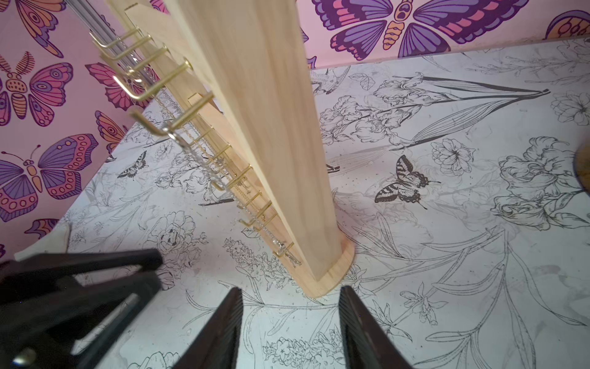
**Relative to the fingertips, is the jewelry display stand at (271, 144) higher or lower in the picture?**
In the picture, the jewelry display stand at (271, 144) appears higher than the fingertips.

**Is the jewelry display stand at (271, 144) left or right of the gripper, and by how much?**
I'd say 0.4 inches left.

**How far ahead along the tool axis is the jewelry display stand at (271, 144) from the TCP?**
1.8 inches more.

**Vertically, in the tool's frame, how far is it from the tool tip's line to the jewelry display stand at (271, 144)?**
2.1 inches up in the wrist view.

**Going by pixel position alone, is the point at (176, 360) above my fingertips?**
No.

